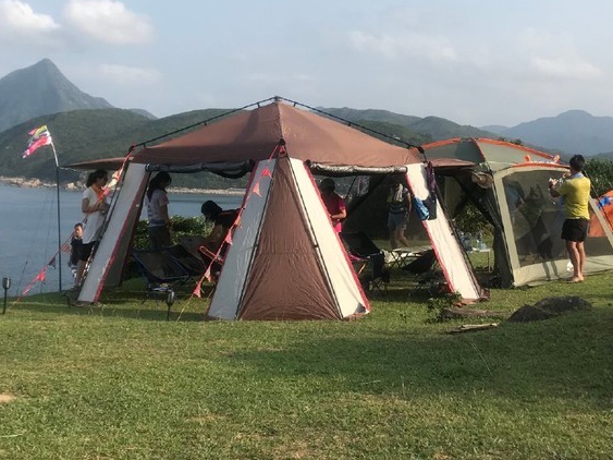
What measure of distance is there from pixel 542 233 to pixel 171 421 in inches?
366

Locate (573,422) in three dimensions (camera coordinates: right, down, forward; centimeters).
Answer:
(170, 122, 525)

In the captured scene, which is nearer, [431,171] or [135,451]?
[135,451]

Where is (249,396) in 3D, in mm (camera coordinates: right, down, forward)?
(-435, 1257, 6144)

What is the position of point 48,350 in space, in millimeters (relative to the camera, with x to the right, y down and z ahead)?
(-2610, 1211, 8056)

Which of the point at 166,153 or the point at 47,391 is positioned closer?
the point at 47,391

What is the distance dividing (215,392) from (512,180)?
8.30 meters

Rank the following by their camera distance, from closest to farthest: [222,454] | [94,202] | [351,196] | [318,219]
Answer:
[222,454], [318,219], [94,202], [351,196]

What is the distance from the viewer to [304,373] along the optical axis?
6.87m

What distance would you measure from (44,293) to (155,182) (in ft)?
9.90

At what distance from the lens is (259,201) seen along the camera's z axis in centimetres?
1068

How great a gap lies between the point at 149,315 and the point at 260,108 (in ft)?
11.5

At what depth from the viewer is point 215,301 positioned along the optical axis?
1041 cm

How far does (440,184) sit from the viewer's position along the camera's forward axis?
14302 mm

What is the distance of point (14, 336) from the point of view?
882 centimetres

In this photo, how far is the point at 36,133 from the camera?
15.3m

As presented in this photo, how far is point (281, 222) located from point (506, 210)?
4366 mm

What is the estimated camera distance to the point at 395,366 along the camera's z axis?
23.1 feet

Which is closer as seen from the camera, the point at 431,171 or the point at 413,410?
the point at 413,410

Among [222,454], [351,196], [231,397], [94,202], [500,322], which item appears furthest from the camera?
[351,196]

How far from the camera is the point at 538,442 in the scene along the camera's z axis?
16.0 feet

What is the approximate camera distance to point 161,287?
11.8 meters

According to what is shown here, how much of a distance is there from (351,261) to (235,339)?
121 inches
